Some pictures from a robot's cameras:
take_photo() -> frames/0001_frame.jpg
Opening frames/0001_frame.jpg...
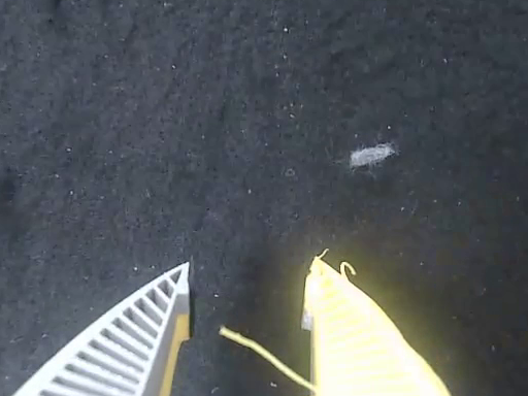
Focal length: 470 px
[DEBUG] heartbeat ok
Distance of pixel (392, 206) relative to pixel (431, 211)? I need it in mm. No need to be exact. Around 12 millimeters
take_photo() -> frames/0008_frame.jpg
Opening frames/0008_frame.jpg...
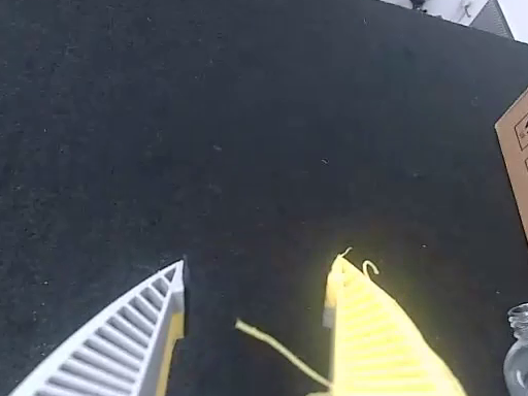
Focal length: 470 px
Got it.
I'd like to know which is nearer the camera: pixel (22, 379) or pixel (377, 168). Pixel (22, 379)
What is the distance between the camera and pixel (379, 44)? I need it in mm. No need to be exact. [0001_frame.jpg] Around 167 millimeters
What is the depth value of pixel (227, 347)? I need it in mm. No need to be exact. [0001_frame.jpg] Around 146 millimeters
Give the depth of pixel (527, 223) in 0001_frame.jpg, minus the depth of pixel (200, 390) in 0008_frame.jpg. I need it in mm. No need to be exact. -44 millimeters
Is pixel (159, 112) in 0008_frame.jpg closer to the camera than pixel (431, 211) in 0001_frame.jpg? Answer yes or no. No
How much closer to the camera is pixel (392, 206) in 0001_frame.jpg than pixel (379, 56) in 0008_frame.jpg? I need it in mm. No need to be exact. 211 millimeters
